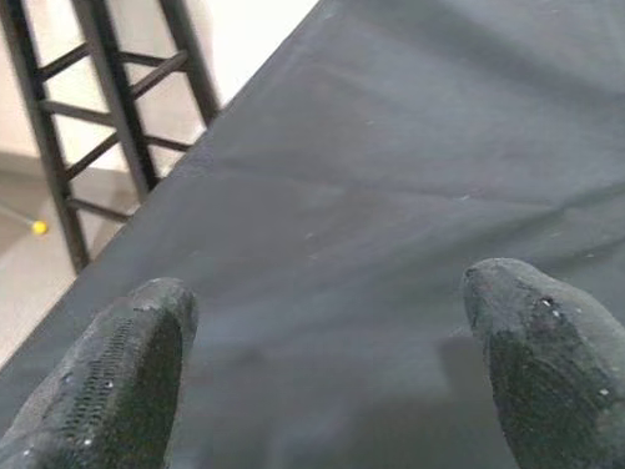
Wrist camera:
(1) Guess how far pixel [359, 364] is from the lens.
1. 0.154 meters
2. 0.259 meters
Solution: 1
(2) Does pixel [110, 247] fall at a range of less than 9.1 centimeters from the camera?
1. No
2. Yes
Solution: 1
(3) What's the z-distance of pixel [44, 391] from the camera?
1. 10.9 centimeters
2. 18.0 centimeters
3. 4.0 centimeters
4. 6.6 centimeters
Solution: 4
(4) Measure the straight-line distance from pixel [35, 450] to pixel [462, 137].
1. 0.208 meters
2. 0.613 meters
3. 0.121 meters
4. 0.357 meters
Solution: 1
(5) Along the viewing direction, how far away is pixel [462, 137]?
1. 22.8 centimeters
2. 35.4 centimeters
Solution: 1
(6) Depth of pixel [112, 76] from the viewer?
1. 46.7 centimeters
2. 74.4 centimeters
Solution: 2
